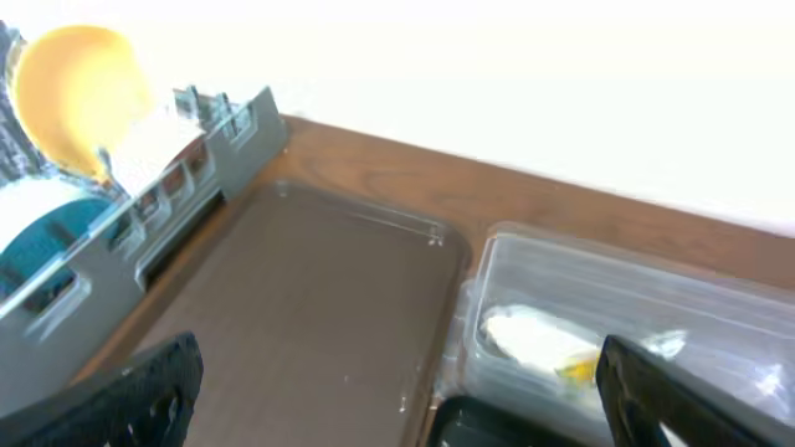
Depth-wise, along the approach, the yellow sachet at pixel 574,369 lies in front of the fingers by 7.9 inches.
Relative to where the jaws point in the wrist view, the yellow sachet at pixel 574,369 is 7.7 inches down.
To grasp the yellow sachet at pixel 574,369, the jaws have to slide right.
